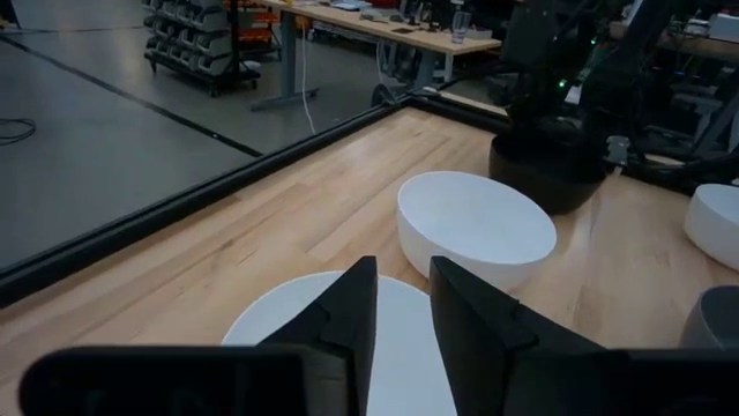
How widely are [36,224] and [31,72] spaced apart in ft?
7.253

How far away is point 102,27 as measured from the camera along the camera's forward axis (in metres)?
4.205

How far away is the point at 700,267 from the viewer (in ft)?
1.491

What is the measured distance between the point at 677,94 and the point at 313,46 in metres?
4.005

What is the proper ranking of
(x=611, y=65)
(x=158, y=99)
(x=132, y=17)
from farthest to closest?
1. (x=132, y=17)
2. (x=158, y=99)
3. (x=611, y=65)

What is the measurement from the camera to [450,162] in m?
0.598

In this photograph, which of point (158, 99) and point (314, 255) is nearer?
point (314, 255)

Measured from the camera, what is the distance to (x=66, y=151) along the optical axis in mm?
2129

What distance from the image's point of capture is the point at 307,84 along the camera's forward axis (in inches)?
141.79

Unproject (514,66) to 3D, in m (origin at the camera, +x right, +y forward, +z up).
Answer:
(0.181, 0.473, 0.185)

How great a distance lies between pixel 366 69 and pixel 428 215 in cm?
423.1

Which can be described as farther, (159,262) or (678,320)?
(678,320)

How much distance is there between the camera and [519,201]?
1.356 ft

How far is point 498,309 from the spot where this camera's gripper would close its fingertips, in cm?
4.1

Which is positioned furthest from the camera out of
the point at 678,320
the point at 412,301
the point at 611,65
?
the point at 611,65

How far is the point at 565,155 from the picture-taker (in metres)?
0.568

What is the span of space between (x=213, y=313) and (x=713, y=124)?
2447 mm

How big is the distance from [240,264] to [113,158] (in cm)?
227.6

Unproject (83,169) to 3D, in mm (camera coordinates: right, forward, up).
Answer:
(-1571, 2013, 231)

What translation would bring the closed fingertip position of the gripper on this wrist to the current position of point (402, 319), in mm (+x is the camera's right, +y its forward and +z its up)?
(12, 170, -62)

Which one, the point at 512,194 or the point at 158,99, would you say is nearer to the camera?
the point at 512,194

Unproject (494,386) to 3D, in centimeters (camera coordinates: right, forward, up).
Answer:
(2.1, 6.5, -3.0)

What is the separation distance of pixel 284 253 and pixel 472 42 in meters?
2.172

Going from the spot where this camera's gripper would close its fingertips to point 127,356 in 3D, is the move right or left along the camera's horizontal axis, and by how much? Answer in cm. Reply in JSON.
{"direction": "left", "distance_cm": 3.3}

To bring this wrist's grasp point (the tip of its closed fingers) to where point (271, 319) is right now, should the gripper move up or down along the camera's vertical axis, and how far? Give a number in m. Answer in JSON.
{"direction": "down", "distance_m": 0.049}

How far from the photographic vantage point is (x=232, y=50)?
3.191 m

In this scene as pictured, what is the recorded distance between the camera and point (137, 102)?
9.277 feet
